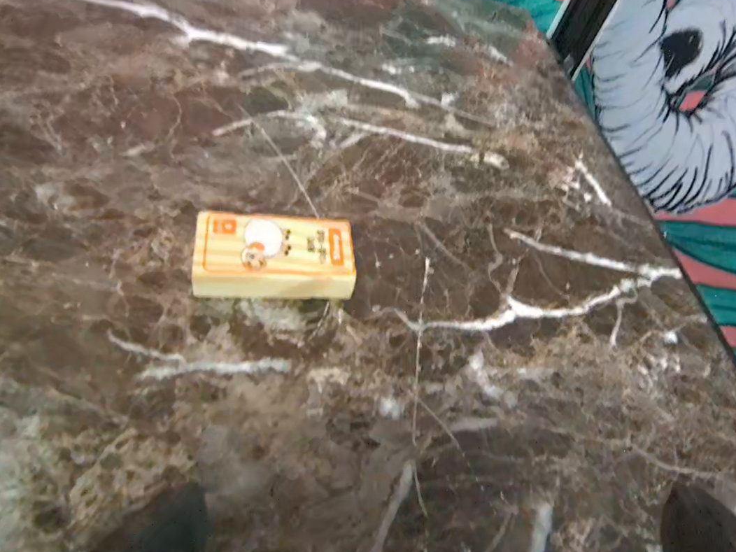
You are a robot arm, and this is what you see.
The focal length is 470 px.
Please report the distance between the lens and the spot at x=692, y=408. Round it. 21 centimeters.
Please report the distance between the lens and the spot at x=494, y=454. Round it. 18 centimeters.
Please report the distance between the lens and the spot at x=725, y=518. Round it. 7 centimeters.
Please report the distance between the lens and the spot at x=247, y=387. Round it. 18 centimeters.
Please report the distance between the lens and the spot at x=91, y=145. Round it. 22 centimeters.
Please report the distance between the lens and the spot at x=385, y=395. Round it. 18 centimeters.
